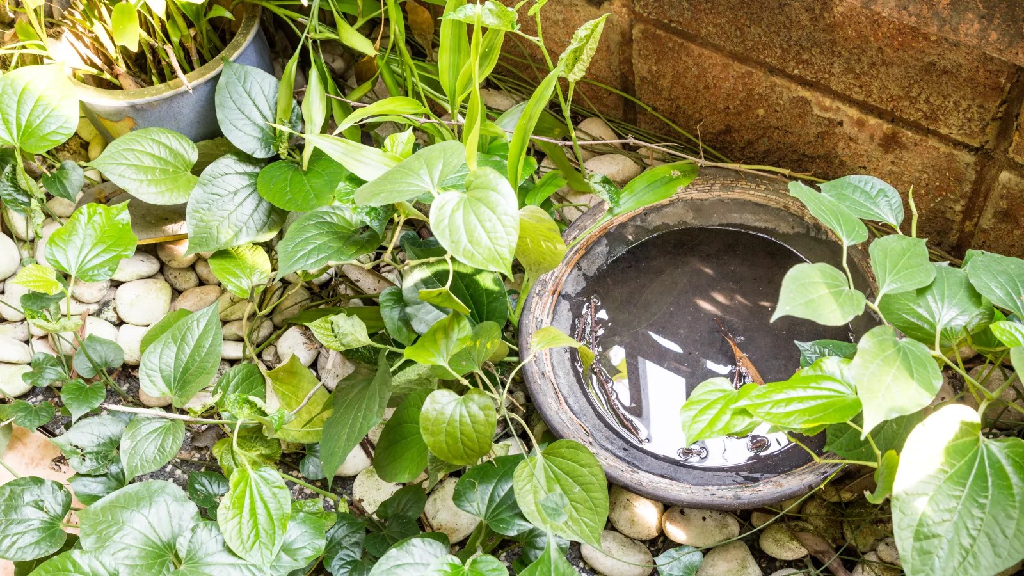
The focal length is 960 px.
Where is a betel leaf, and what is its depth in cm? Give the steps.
Pixel: (354, 414)
Endpoints: (324, 468), (386, 358)
Apparent span = sqrt((386 - 324)^2 + (468 - 358)^2) = 126 px
Actual span ≈ 10.8 cm
Distance from the camera = focal length * actual span / apparent span = 960 * 10.8 / 126 = 82.3 cm
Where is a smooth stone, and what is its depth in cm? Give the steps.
Pixel: (699, 526)
Endpoints: (662, 524), (738, 529)
Apparent span = sqrt((738 - 662)^2 + (529 - 524)^2) = 76 px
Actual span ≈ 7.3 cm
Distance from the camera = focal length * actual span / apparent span = 960 * 7.3 / 76 = 92.2 cm
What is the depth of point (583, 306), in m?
0.970
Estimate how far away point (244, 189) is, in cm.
91.3
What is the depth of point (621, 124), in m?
1.131
